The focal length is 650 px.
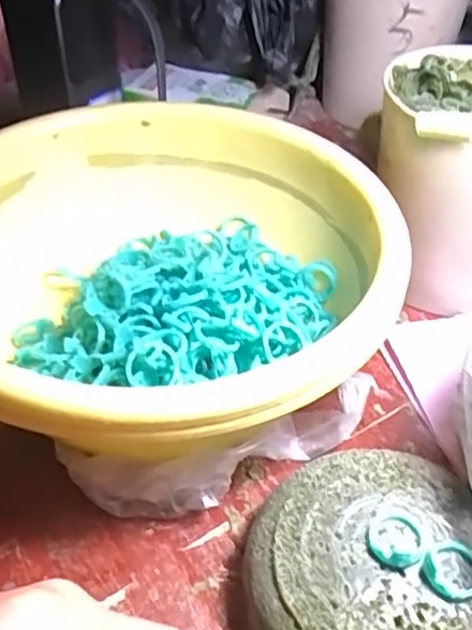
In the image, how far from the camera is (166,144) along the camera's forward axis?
39.6cm

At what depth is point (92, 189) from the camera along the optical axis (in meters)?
0.420

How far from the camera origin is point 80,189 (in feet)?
1.377

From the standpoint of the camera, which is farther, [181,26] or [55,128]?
[181,26]

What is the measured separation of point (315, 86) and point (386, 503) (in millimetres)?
426

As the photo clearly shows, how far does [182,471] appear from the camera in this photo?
0.887 feet

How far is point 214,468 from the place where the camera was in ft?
0.886

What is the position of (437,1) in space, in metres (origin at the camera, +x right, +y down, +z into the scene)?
(0.145, -0.225, 0.465)

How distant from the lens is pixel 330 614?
8.85 inches

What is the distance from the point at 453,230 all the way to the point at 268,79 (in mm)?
249

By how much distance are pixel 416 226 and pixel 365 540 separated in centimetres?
18.5

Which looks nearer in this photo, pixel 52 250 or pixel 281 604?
pixel 281 604

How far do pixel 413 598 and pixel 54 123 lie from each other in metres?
0.308

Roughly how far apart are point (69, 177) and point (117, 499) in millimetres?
212

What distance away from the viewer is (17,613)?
17.3 centimetres

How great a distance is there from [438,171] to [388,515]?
0.175 meters

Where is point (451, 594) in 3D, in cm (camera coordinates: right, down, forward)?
(7.7, 10.0, 22.6)

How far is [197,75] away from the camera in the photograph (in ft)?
1.805

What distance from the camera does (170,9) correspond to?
0.531m

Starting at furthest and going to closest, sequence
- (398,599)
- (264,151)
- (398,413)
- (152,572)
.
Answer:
(264,151), (398,413), (152,572), (398,599)

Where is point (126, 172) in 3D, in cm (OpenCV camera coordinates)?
(-6.8, -8.9, 41.1)

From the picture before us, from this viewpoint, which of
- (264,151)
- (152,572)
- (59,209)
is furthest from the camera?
(59,209)
